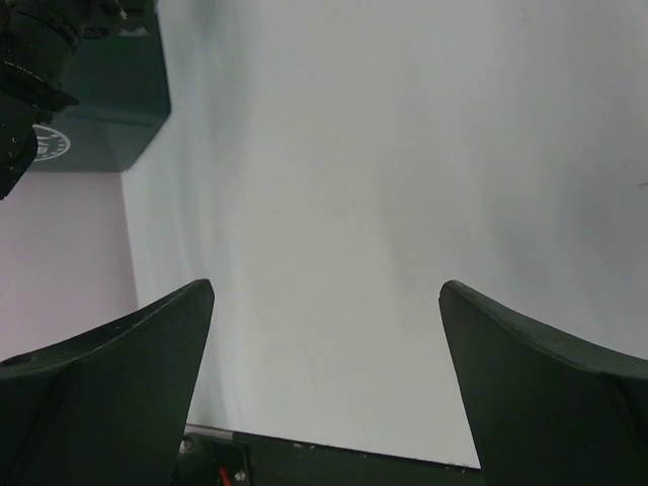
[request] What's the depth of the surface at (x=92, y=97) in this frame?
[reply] 0.558 m
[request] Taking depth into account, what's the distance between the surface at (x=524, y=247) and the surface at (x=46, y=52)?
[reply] 0.414 m
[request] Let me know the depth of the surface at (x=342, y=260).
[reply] 0.369 m
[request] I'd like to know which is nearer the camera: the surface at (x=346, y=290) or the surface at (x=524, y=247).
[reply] the surface at (x=524, y=247)
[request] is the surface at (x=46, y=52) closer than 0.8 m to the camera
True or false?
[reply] true
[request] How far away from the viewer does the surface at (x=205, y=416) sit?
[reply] 0.602 m
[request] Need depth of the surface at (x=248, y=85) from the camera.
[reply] 0.468 m
